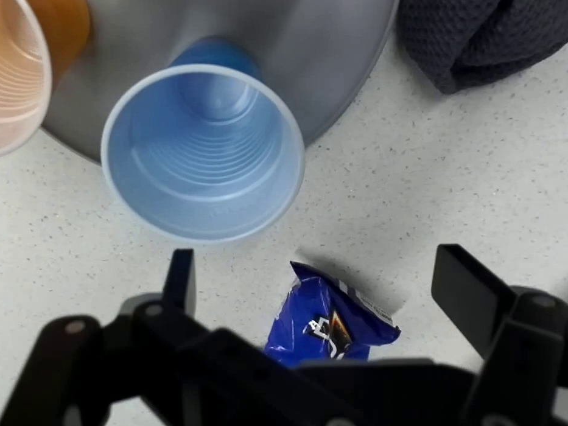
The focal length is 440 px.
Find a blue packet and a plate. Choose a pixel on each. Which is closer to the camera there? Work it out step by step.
Blue packet: pixel (331, 323), depth ≈ 35.2 cm
Plate: pixel (315, 40), depth ≈ 28.3 cm
Compare the depths: 28.3 < 35.2
Closer: plate
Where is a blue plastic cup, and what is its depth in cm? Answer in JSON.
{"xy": [201, 151], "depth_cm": 28.5}
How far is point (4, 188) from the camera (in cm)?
35.1
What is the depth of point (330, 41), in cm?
28.1
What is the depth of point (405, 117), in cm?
31.4
